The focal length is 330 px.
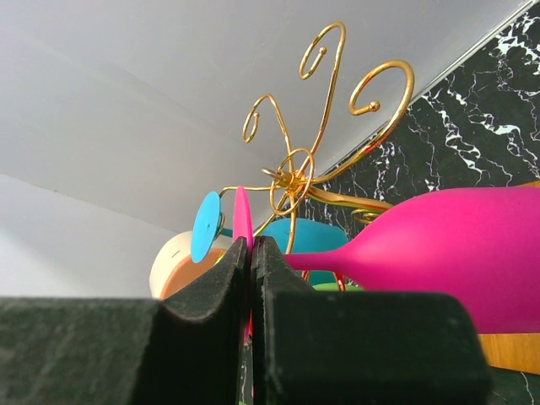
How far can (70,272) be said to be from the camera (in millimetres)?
781

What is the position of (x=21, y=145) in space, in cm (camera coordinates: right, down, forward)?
(-56.6, -13.7, 74.6)

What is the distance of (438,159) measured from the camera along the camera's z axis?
1.771 feet

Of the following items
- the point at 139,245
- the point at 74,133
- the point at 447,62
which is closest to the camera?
the point at 447,62

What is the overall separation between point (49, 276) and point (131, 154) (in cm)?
33.3

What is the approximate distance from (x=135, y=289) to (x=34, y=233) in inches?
10.64

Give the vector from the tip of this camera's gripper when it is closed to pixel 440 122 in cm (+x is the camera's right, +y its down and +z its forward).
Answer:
(29.8, -15.9, 41.4)

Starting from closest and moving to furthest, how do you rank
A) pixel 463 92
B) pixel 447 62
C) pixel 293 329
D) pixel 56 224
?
pixel 293 329
pixel 463 92
pixel 447 62
pixel 56 224

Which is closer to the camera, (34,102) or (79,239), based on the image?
(34,102)

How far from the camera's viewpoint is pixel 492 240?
13.3 cm

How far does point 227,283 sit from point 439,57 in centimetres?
66.2

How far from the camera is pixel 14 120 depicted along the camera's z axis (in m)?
0.697

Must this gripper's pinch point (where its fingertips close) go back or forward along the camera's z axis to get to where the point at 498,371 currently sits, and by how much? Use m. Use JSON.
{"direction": "forward", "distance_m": 0.222}

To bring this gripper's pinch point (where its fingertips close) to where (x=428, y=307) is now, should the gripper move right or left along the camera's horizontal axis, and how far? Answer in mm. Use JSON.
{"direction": "right", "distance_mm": 24}

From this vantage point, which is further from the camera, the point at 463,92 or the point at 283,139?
the point at 283,139

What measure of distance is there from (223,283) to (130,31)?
2.046 feet

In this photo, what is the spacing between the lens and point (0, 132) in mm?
719

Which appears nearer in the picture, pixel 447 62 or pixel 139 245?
pixel 447 62

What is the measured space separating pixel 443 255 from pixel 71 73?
2.357 ft

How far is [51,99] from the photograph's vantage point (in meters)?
0.663

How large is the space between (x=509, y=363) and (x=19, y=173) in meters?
1.015

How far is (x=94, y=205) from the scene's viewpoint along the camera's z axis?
901 mm

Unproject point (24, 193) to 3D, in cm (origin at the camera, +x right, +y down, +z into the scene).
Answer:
(-60.4, -3.0, 80.7)

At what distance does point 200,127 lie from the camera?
0.729 meters

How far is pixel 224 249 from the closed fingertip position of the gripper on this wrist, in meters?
0.559

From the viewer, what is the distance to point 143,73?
24.83 inches

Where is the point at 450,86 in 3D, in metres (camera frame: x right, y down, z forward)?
(0.313, -0.208, 0.574)
